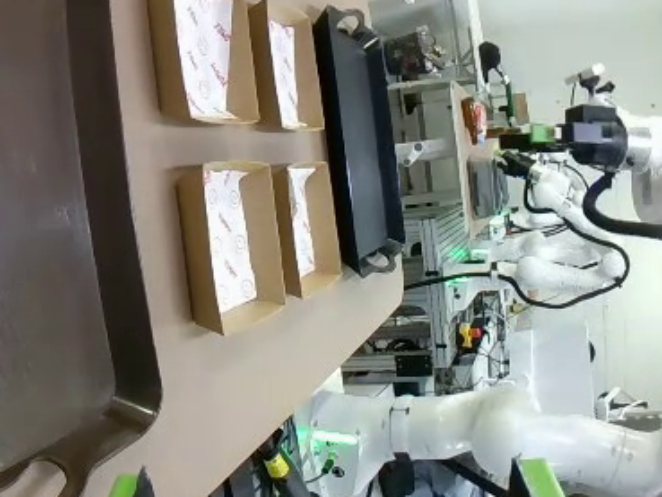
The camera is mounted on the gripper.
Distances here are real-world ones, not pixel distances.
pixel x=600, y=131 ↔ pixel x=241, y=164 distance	54 centimeters.
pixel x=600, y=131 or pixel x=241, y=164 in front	Pixel x=241, y=164.
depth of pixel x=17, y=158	36 centimeters.
